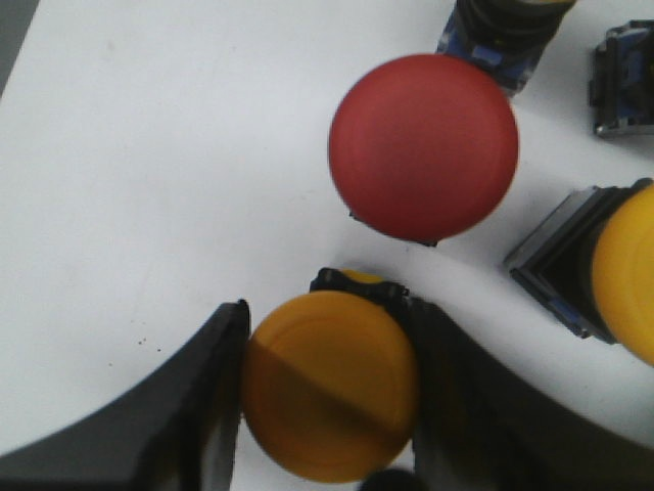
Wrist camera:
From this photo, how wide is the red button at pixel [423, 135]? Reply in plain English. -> Edge to edge, the red button at pixel [423, 135] spans 3.7 cm.
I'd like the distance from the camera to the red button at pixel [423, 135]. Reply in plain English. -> The estimated depth of the red button at pixel [423, 135] from the camera is 10.1 cm.
